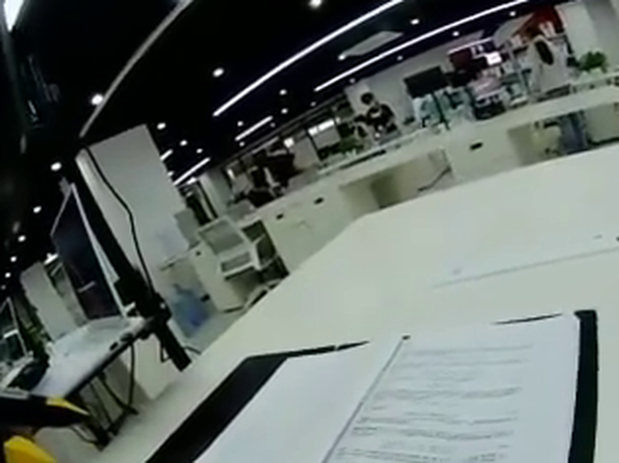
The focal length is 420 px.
point (240,89) distance from viewpoint (metres): 5.59
measured depth of point (187,330) (metres): 3.80
point (230,122)–point (187,330) distance (metres): 3.33
point (439,271) distance from lens (metres): 0.57
distance camera to point (230,122) (metres): 5.95
point (354,199) distance from lens (metres): 2.94
